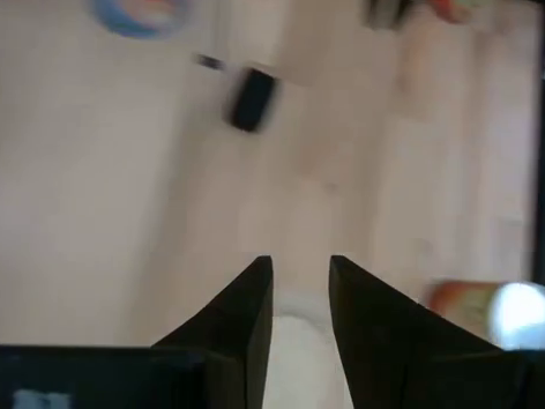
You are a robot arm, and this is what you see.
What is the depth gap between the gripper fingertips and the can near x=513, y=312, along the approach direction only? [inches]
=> 6.3 inches
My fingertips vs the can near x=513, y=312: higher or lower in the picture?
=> higher
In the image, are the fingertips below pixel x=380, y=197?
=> yes
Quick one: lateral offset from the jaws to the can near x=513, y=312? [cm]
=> 19.3 centimetres right
